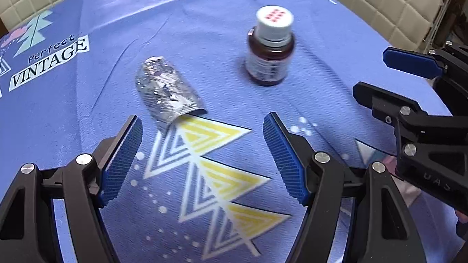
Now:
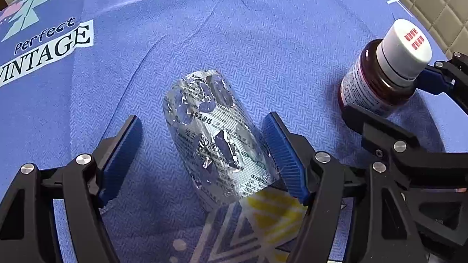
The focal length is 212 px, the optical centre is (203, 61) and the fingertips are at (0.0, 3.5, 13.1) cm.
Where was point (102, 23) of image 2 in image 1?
[94, 36]
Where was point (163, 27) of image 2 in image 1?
[133, 34]
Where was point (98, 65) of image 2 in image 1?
[93, 62]
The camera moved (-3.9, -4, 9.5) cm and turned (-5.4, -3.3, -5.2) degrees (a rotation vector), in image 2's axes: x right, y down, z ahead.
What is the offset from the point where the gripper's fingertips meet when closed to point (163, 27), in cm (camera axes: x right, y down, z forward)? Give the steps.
Match in image 1: (133, 34)
Lens distortion: small
Corrected for the turn = (133, 34) rotated by (5.4, 3.3, 5.2) degrees = (149, 8)
Disparity in y = 8 - 27 = -19 px
Pixels from centre = 8 - 61 = -53 px
Depth = (focal length * move down - pixels from centre * move ahead) / disparity = (212 * (-4) - (-53) * 9.5) / (-19) = (-848 - (-503.5)) / (-19) = -344.5 / (-19) = 18.1 cm
Right of the camera = (x - centre x) * depth / focal length = (163 - 203) * 18.1 / 212 = -3.4 cm
Down from the camera = (y - centre y) * depth / focal length = (27 - 61) * 18.1 / 212 = -2.9 cm
Offset = (right, down, depth) - fingertips = (-3.4, -2.9, 18.1) - (0.0, 3.5, 13.1) = (-3.4, -6.4, 5.0) cm
If I closed now, would that point be between the fingertips? no
